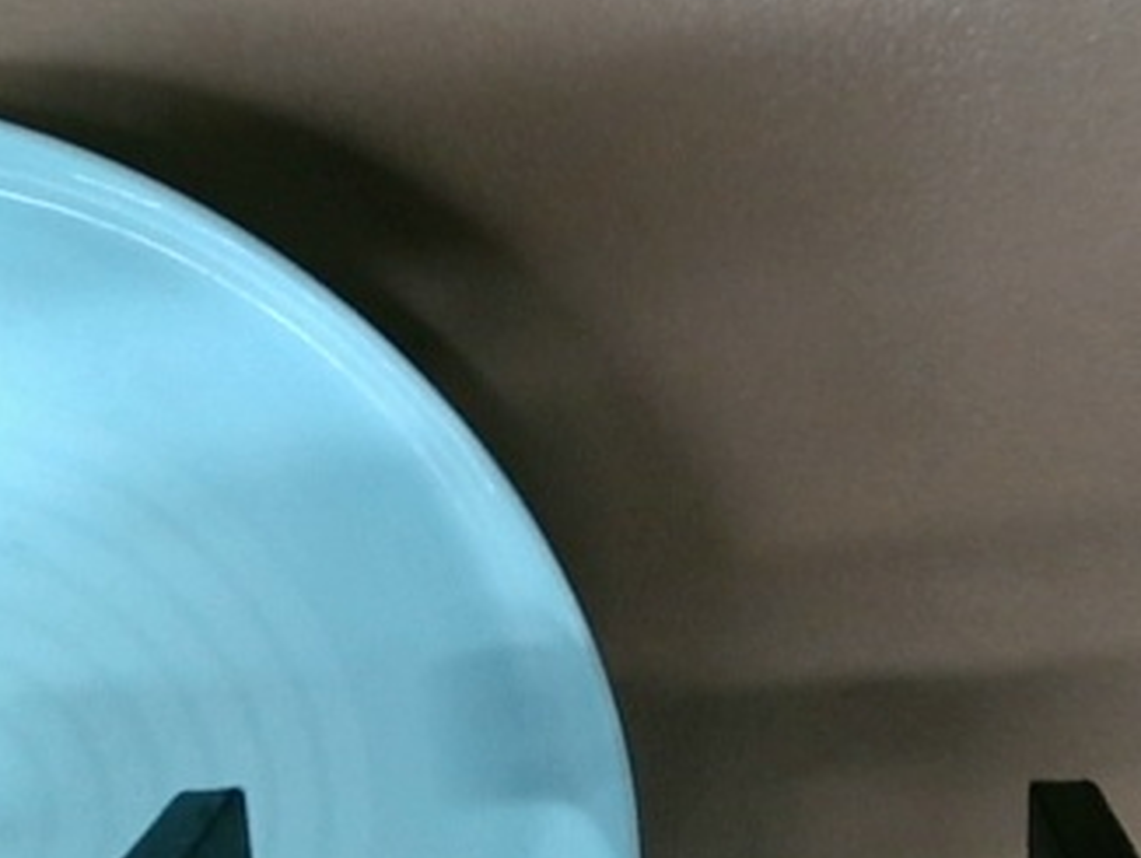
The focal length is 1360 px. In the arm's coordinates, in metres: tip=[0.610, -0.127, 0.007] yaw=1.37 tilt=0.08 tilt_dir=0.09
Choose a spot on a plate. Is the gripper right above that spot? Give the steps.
Plate: pixel (33, 516)
Going straight down, the gripper lands at: (641, 805)
Offset right in the image ~ -0.074 m
Offset up in the image ~ 0.035 m
Image right, in the arm's axes = (cos(yaw), sin(yaw)) = (cos(1.37), sin(1.37)) = (0.199, 0.980)
Image up, in the arm's axes = (-sin(yaw), cos(yaw)) = (-0.980, 0.199)
Move = offset right * image right + offset up * image up = -0.074 * (0.199, 0.980) + 0.035 * (-0.980, 0.199) = (-0.049, -0.066) m
New position = tip + move = (0.610, -0.127) + (-0.049, -0.066) = (0.561, -0.193) m
Distance to move = sqrt((-0.049)**2 + (-0.066)**2) = 0.082 m
Lined up (within 0.02 m)? 0.082 >= 0.02, so no
